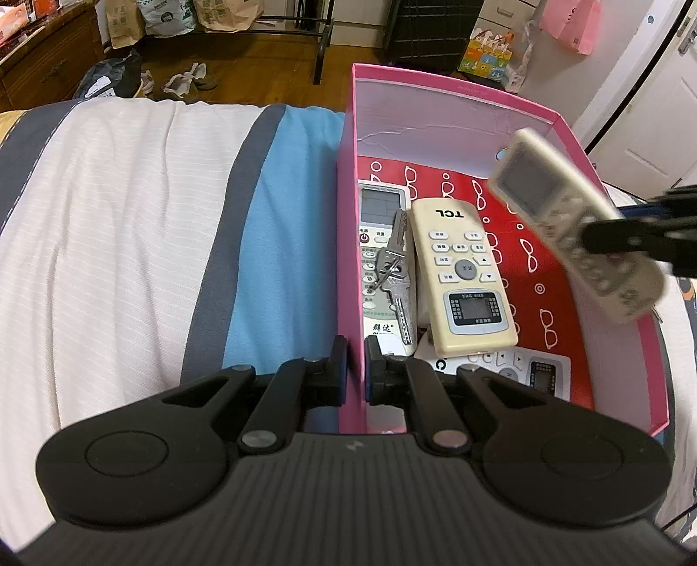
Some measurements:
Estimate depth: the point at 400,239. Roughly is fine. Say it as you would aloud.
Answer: twenty-four centimetres
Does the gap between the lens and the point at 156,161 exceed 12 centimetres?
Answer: yes
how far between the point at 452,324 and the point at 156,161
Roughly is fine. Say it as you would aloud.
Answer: thirty-one centimetres
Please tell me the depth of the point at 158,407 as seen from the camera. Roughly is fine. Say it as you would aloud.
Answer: six centimetres
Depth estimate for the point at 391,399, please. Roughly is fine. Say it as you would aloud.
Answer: ten centimetres
